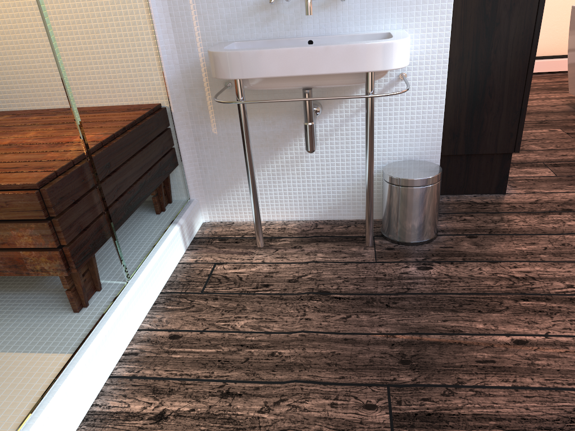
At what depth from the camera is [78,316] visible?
4.20 feet

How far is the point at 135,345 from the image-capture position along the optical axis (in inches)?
58.8

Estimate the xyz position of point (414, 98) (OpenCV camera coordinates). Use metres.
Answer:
(0.48, -0.51, 1.87)

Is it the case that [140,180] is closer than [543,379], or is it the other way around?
[543,379]

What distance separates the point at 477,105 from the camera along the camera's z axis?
6.87 feet

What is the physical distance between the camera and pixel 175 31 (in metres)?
1.85

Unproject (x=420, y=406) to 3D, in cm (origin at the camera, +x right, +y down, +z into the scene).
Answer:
(33, 42, 121)

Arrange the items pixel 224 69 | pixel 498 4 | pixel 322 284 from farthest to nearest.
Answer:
1. pixel 498 4
2. pixel 322 284
3. pixel 224 69

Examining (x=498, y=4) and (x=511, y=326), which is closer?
(x=511, y=326)

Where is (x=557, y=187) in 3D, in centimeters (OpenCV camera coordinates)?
(125, -22, 231)

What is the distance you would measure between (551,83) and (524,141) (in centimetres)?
184

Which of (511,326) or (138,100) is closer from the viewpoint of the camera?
(511,326)

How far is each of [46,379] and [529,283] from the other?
56.9 inches

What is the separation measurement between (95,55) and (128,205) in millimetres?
448

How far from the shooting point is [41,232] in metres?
1.13

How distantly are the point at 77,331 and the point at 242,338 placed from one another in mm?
461

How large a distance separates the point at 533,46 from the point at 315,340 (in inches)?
57.6

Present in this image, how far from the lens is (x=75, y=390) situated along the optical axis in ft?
3.99

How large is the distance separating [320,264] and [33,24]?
45.5 inches

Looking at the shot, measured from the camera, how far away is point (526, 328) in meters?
1.44

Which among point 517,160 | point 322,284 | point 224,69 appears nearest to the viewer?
point 224,69

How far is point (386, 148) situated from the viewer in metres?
1.98

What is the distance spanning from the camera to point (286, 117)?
196cm
